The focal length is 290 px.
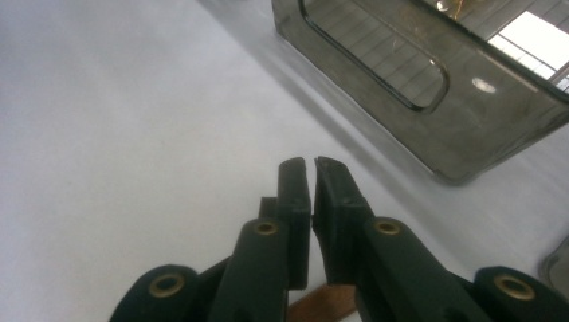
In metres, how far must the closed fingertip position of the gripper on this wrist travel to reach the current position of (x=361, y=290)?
0.05

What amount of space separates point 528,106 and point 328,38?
0.09m

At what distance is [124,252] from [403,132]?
0.15 m

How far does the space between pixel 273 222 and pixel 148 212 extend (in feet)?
0.36

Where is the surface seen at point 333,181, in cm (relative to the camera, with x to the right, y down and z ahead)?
(1.4, 0.6, 8.2)

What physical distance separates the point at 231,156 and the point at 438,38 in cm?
11.2

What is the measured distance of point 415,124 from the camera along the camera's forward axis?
13.4cm

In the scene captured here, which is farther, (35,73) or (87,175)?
(35,73)

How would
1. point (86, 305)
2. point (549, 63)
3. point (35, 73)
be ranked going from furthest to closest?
1. point (35, 73)
2. point (549, 63)
3. point (86, 305)

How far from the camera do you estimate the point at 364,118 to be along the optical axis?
0.540 ft

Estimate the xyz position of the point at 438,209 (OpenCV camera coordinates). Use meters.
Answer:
(0.076, 0.024, 0.143)

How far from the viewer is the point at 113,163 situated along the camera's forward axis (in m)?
0.17

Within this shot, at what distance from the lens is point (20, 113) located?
18.8cm

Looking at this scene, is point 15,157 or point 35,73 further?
point 35,73

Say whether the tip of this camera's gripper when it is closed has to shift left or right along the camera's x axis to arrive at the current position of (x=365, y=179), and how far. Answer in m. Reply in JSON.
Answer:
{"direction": "right", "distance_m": 0.034}

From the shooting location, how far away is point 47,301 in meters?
0.14

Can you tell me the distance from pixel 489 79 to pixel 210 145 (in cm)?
13.2

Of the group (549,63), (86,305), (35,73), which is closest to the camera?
(86,305)

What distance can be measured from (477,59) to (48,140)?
8.77 inches

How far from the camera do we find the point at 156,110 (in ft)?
0.59

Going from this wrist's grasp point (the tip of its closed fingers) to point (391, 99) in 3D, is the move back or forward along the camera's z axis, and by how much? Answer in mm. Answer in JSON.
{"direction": "forward", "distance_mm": 24}

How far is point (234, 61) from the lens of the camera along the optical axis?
0.620 ft

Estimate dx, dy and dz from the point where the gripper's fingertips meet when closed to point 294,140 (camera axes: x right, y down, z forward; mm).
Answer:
(-3, -18, 51)

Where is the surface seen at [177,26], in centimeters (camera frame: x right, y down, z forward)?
(-7.5, -9.6, 20.6)

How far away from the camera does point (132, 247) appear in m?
0.15

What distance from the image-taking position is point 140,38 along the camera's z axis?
8.04 inches

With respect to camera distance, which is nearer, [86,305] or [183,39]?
[86,305]
